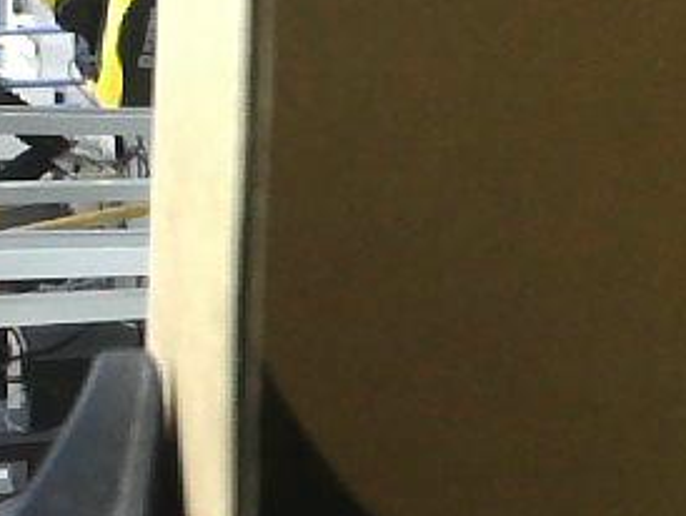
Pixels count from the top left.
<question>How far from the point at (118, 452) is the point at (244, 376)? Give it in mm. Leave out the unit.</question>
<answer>17</answer>
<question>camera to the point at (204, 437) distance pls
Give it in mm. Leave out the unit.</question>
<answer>98</answer>
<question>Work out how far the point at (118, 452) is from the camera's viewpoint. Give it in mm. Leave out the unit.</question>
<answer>96</answer>
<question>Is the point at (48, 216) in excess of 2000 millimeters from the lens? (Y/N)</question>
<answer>Y.</answer>
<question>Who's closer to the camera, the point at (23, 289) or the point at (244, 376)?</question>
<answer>point at (244, 376)</answer>
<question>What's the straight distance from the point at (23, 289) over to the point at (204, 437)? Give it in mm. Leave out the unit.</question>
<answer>2353</answer>
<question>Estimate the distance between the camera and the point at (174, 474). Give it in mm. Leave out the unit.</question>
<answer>100</answer>
